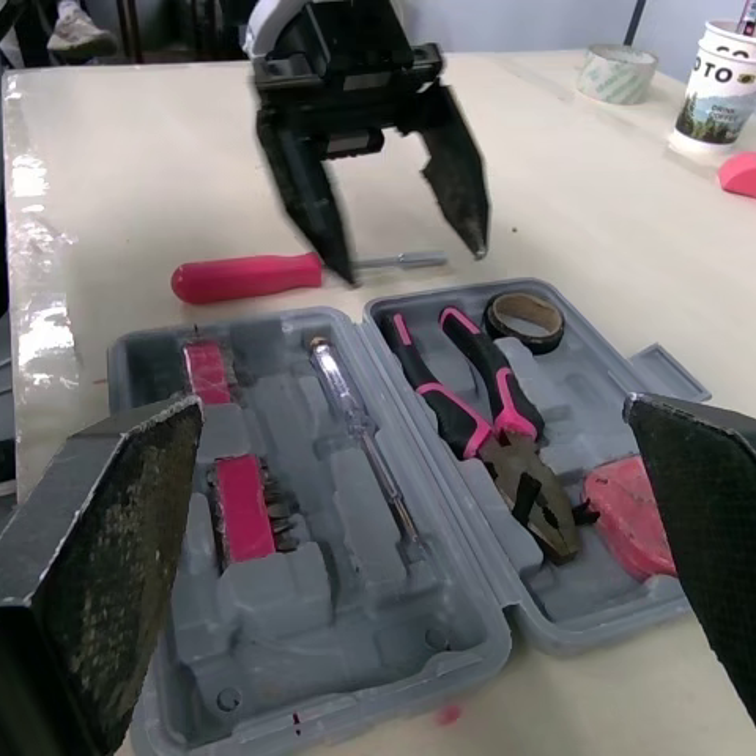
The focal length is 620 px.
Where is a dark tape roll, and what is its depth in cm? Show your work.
Pixel: (515, 306)
Endpoints: (487, 306), (562, 336)
Apparent size = sqrt((562 - 487)**2 + (336 - 306)**2) = 81 px
Actual size ~ 4.2 cm
Depth = focal length * actual size / apparent size = 620 * 4.2 / 81 = 32.1 cm
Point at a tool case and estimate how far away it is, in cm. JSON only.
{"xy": [287, 652], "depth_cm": 20.6}
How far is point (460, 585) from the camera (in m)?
0.220
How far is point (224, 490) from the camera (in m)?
0.236
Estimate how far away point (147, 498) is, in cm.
7.6
